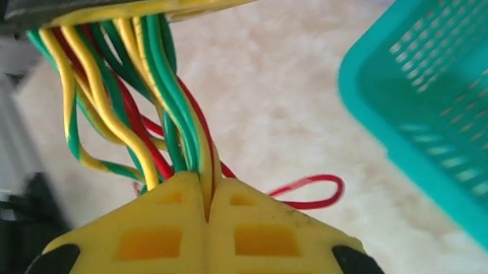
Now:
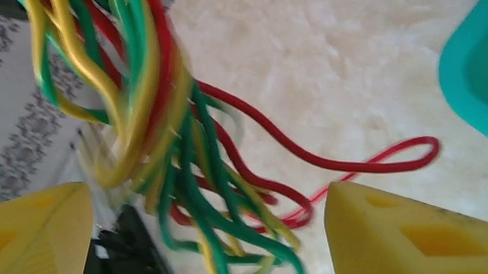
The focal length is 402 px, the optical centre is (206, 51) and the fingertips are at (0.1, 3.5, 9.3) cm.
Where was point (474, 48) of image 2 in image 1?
[365, 60]
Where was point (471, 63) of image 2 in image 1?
[362, 71]
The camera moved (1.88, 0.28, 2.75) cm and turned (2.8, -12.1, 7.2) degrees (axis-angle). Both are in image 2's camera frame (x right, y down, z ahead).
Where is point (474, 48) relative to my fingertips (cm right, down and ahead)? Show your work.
Match in image 1: (365, 60)
Lens distortion: small
With the camera's turn undone = (365, 60) rotated by (-2.8, 12.1, -7.2) degrees = (475, 54)
Disparity in y = 54 - 48 = 6 px, too small to triangulate
Depth: about 20.5 cm
Right of the camera: about 13.9 cm
Down from the camera: about -0.1 cm
From the fingertips = (right, down, depth) - fingertips = (13.9, -0.1, 20.5) - (0.1, 3.5, 9.3) = (13.8, -3.6, 11.2) cm
Between the fingers? no
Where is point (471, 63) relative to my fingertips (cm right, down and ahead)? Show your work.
Match in image 1: (362, 71)
Lens distortion: small
With the camera's turn undone = (362, 71) rotated by (-2.8, 12.1, -7.2) degrees = (473, 66)
Disparity in y = 66 - 63 = 3 px, too small to triangulate
Depth: about 20.6 cm
Right of the camera: about 13.8 cm
Down from the camera: about 0.6 cm
From the fingertips = (right, down, depth) - fingertips = (13.8, 0.6, 20.6) - (0.1, 3.5, 9.3) = (13.7, -2.9, 11.3) cm
Between the fingers? no
